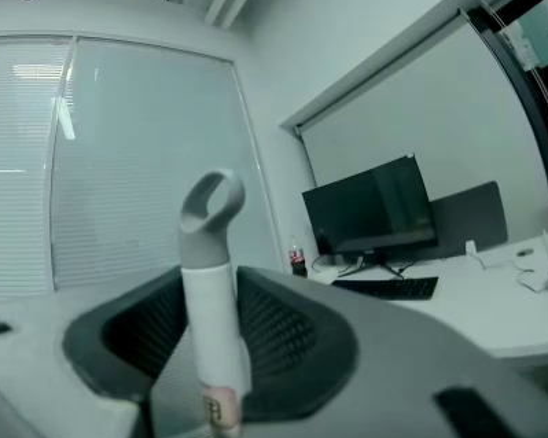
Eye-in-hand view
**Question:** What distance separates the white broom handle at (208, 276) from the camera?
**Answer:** 0.088 m

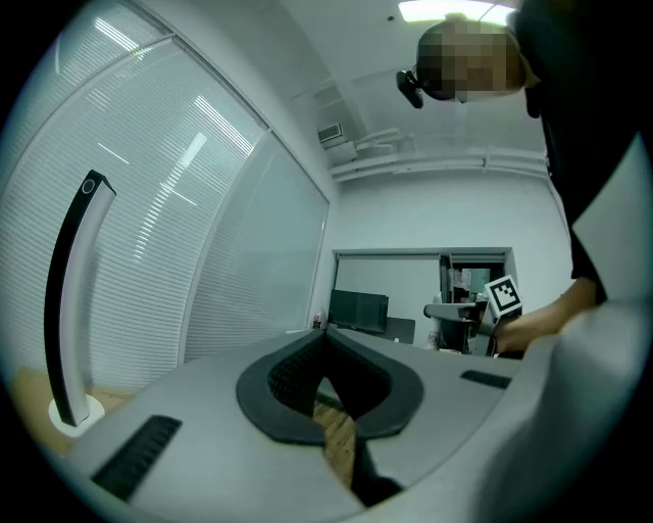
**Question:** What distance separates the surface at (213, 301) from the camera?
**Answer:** 0.769 m

